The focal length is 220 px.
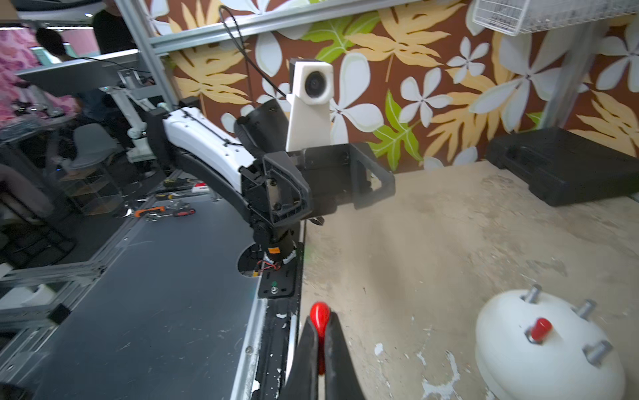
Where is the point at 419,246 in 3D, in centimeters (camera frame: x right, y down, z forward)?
(21.1, 9.2, 46.7)

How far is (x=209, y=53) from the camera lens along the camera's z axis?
54.4cm

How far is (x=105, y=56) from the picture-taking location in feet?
2.194

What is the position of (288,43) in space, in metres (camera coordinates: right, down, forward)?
(-0.071, -0.348, 0.536)

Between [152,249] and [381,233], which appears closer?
[381,233]

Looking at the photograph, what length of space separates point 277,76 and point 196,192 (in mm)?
476

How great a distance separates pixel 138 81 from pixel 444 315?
100.7 centimetres

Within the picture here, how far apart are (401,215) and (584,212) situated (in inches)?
14.07

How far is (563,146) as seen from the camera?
539mm

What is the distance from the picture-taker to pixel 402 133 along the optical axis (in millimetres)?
673

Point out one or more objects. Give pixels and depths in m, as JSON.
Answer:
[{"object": "red cap", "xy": [540, 328], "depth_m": 0.212}]

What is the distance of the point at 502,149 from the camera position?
0.594 meters

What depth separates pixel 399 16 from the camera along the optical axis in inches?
20.23

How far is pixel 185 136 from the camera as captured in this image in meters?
0.390

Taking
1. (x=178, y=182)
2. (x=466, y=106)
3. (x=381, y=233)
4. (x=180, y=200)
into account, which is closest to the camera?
(x=381, y=233)

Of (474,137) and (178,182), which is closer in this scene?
(474,137)

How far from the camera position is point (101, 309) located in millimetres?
479

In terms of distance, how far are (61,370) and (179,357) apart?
22.2 centimetres
